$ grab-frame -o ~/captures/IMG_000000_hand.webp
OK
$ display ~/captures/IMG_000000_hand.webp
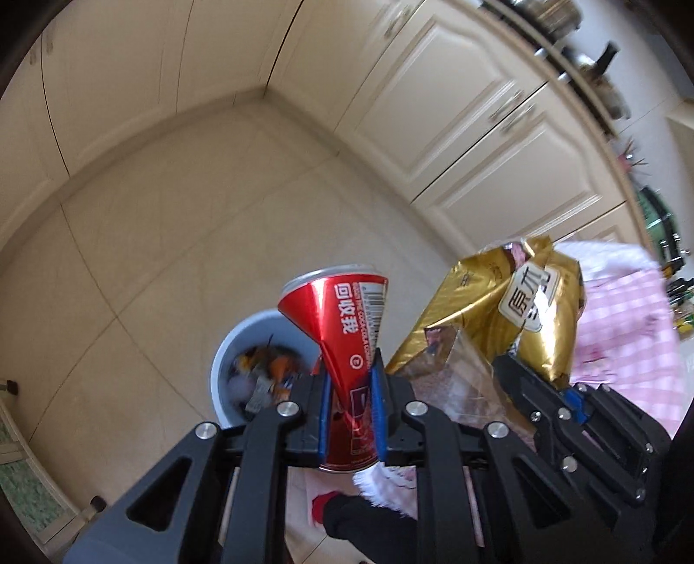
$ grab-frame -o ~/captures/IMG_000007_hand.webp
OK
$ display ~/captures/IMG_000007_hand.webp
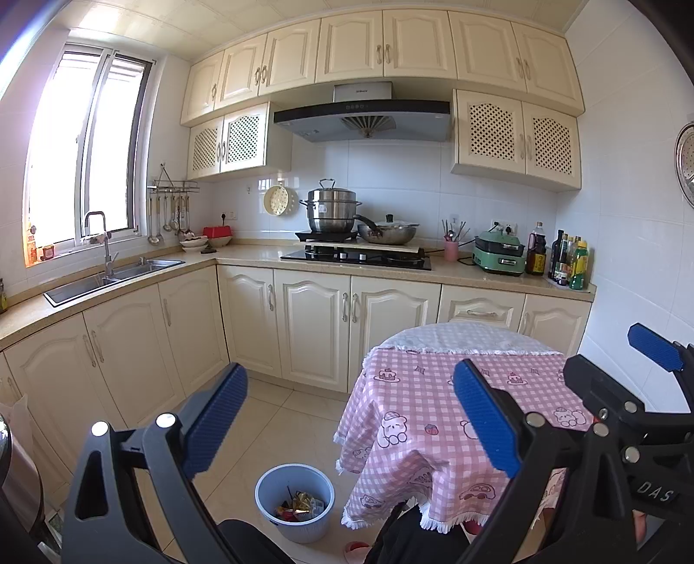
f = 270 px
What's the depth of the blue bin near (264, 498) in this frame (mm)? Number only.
650

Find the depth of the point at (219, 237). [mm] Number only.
1834

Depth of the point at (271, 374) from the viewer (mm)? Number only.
1539

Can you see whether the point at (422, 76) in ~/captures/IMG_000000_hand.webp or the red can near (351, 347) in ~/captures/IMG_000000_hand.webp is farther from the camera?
point at (422, 76) in ~/captures/IMG_000000_hand.webp

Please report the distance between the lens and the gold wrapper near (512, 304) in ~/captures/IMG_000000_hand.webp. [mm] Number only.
124

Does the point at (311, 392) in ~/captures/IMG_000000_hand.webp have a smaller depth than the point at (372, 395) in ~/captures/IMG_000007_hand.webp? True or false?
true

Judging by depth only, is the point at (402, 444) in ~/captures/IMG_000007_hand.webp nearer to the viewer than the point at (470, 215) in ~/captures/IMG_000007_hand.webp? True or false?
true

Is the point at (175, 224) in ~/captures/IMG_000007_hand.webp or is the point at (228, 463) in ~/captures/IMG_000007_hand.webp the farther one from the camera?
point at (175, 224) in ~/captures/IMG_000007_hand.webp

